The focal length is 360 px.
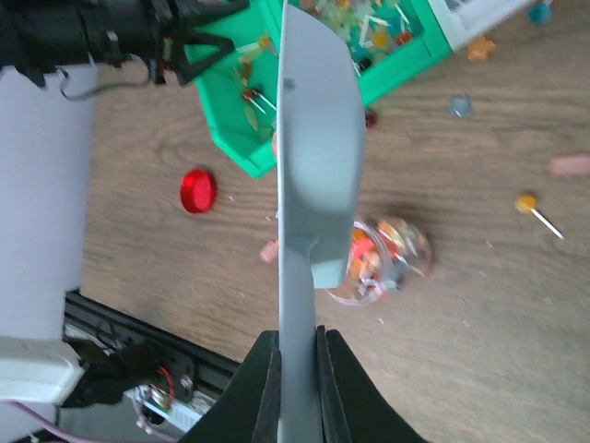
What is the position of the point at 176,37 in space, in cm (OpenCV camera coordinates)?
(-10.9, -17.1, 33.2)

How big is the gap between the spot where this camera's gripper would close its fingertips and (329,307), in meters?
0.320

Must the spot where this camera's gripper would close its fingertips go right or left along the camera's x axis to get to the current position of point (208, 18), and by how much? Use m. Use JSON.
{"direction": "left", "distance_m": 0.081}

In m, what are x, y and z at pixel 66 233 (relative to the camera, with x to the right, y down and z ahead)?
(-0.459, 0.025, 0.724)

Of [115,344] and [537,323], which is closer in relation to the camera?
[537,323]

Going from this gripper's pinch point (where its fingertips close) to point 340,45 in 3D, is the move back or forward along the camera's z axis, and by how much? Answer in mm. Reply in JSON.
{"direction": "forward", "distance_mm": 18}

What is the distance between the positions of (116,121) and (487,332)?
0.654m

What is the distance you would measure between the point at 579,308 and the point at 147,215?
0.567m

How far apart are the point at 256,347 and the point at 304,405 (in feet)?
0.052

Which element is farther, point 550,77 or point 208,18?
point 208,18

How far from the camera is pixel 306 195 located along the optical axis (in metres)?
0.097

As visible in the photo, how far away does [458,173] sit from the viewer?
334 mm

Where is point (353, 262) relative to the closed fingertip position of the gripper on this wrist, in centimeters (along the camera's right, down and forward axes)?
(5.5, 0.4, 24.1)

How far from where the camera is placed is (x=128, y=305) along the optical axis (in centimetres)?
61.8

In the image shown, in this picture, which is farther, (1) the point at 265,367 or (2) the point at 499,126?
(2) the point at 499,126

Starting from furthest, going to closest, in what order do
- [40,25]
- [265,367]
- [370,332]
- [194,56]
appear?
[194,56]
[370,332]
[40,25]
[265,367]

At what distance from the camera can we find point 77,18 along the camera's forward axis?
300mm

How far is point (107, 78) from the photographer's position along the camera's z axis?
66.4cm

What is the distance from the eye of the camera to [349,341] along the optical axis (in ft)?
1.287

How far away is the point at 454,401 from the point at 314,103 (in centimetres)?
34.5

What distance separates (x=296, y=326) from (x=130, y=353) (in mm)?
528

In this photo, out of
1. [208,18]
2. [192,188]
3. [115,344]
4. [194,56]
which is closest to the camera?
[208,18]

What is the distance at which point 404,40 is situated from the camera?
0.347 meters

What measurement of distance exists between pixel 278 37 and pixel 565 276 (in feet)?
1.097

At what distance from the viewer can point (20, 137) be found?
25.19 inches

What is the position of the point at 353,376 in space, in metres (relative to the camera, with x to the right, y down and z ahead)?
(0.011, 0.029, 0.067)

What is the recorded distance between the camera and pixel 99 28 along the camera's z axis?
0.309 metres
